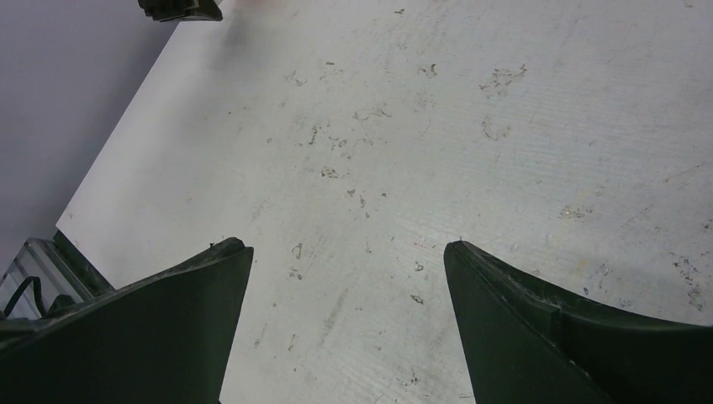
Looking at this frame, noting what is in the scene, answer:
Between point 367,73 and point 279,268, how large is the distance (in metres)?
0.215

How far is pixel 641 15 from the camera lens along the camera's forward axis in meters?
0.266

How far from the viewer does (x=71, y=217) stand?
0.570 m

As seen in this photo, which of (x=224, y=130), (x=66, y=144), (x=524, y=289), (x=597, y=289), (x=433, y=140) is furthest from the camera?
(x=66, y=144)

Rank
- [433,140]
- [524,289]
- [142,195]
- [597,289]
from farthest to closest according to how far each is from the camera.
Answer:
1. [142,195]
2. [433,140]
3. [597,289]
4. [524,289]

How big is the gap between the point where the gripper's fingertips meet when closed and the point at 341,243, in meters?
0.168

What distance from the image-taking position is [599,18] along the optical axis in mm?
280

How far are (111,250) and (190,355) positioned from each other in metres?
0.478

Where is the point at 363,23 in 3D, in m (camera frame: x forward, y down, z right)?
(0.408, -0.200, 0.011)

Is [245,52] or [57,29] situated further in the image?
[57,29]

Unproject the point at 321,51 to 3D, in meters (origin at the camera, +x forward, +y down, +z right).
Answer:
(0.424, -0.174, -0.038)

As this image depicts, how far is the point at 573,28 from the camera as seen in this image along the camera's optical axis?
28.8cm

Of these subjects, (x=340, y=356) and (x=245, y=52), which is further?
(x=245, y=52)

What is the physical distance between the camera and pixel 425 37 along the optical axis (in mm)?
357

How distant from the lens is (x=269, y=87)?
446 millimetres

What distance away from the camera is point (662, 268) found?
20.8 cm

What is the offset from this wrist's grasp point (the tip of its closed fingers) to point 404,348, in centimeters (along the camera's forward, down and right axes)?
(11.1, 8.7, 3.9)

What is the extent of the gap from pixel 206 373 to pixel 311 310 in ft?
0.669

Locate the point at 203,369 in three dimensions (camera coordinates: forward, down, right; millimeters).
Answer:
(104, 48, -43)

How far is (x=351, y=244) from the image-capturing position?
1.023 ft

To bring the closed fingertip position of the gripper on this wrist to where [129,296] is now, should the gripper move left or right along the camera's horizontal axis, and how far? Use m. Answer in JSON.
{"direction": "left", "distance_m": 0.048}

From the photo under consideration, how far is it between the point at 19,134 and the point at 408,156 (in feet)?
1.977

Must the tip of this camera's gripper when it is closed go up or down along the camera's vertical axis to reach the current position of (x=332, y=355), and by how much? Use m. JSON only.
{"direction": "down", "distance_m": 0.101}

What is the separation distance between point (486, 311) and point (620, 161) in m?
0.199

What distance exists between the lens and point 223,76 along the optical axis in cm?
50.6

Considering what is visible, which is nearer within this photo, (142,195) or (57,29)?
(142,195)

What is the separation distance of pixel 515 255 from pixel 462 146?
0.097 meters
